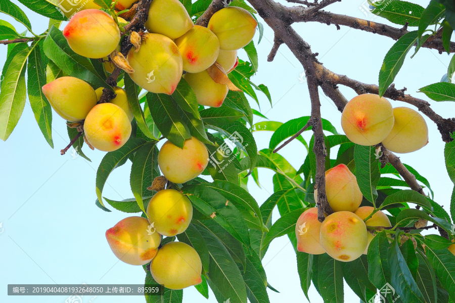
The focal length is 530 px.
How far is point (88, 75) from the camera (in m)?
0.525
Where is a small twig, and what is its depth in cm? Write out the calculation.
Location: (294, 136)
Opposite edges: (273, 153), (312, 121)
Size in pixels = √((312 - 273)² + (153 - 121)²) = 50 px
True size ≈ 6.1 cm
Distance from the camera = focal length × true size / size in pixels = 530 × 6.1 / 50 = 64.7 cm
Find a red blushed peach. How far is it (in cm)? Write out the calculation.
Location: (92, 34)
Opposite edges: (64, 28), (119, 39)
Size in pixels = √((119 - 64)² + (39 - 28)²) = 56 px
True size ≈ 5.1 cm
Distance from the camera = focal length × true size / size in pixels = 530 × 5.1 / 56 = 48.3 cm
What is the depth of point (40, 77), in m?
0.615
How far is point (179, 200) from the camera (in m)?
0.554
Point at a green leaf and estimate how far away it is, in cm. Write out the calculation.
Location: (38, 94)
Opposite edges: (33, 49), (51, 147)
Size in pixels = √((51 - 33)² + (147 - 49)²) = 100 px
True size ≈ 11.6 cm
Distance from the camera = focal length × true size / size in pixels = 530 × 11.6 / 100 = 61.5 cm
